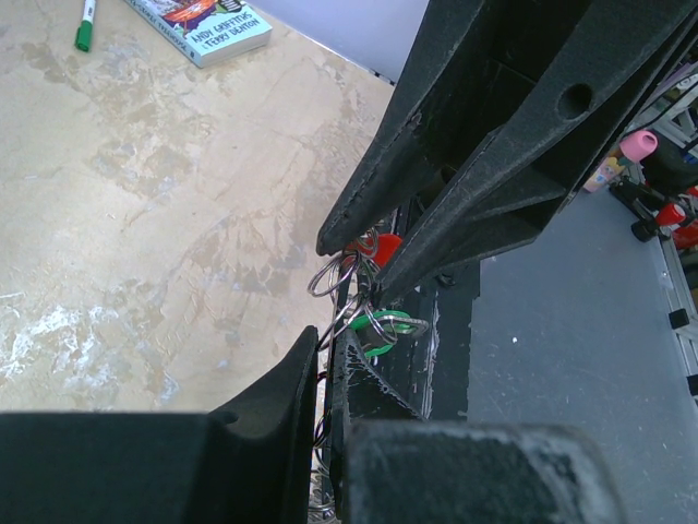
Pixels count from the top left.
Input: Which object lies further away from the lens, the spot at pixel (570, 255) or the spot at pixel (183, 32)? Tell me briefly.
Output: The spot at pixel (570, 255), by depth.
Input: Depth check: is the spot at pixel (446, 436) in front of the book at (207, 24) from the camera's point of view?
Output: yes
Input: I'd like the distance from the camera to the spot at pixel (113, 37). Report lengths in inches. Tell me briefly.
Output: Roughly 19.2 inches.
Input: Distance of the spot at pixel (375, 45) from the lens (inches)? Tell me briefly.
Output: It's roughly 27.5 inches from the lens.
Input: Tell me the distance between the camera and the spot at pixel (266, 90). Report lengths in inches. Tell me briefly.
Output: Around 21.9 inches.
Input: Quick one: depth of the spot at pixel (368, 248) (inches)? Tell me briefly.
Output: Approximately 6.1 inches.
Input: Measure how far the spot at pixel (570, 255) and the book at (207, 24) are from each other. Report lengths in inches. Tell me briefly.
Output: My estimate is 24.3 inches.
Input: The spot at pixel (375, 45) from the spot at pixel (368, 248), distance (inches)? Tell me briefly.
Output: It comes to 25.7 inches.
